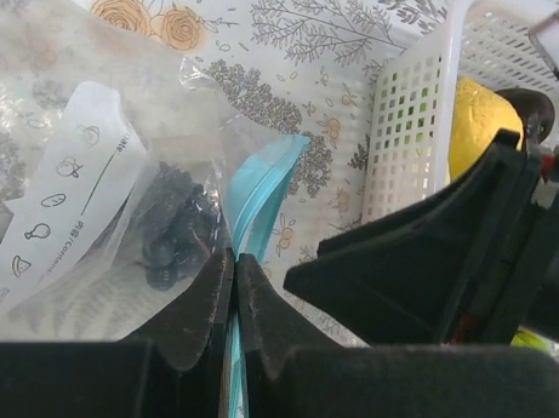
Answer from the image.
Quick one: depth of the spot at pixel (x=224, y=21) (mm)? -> ~328mm
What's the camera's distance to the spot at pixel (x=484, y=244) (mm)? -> ~183mm
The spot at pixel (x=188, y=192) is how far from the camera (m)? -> ~0.314m
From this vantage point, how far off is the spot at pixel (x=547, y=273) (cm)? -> ~19.1cm
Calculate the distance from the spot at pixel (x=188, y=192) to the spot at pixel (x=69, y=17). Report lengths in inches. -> ~5.1in
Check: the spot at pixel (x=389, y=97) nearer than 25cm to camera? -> no
